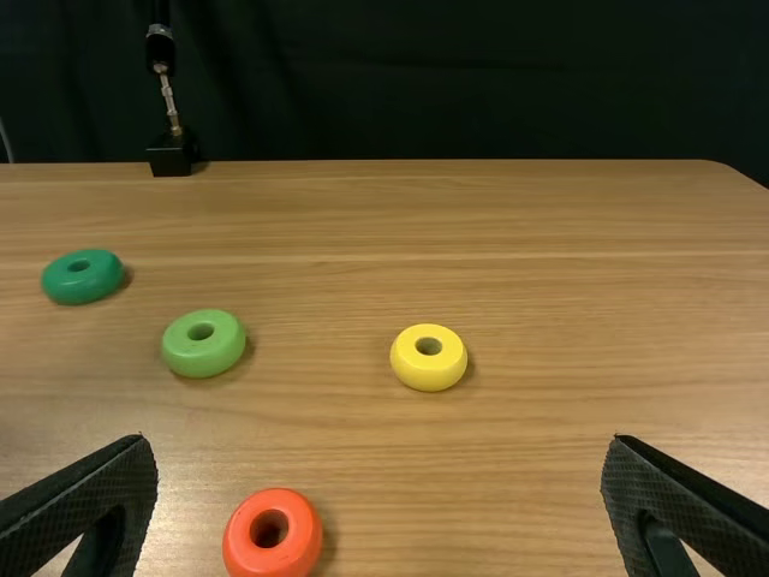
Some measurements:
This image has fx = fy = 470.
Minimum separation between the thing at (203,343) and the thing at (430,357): 95 millimeters
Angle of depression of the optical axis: 37 degrees
